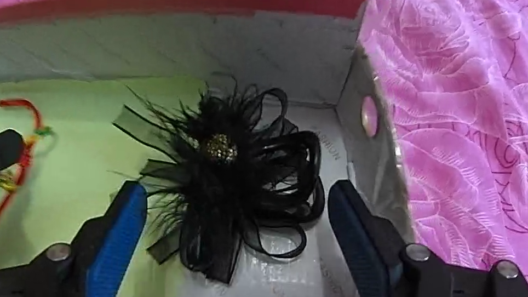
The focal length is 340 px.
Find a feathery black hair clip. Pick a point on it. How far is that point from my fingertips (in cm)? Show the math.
Where the fingertips would meet: pixel (238, 193), depth ≈ 12.9 cm
Feathery black hair clip: pixel (236, 176), depth ≈ 12.3 cm
Forward = object depth − fingertip depth = 12.3 − 12.9 = -0.6 cm
Right of the fingertips ≈ -0.1 cm
Down from the fingertips ≈ -0.9 cm
Distance = √(forward² + right² + down²) = √((-0.6)² + (-0.1)² + (-0.9)²) = 1.1 cm
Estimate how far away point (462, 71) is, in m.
0.167
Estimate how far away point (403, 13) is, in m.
0.200
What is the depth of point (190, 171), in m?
0.129
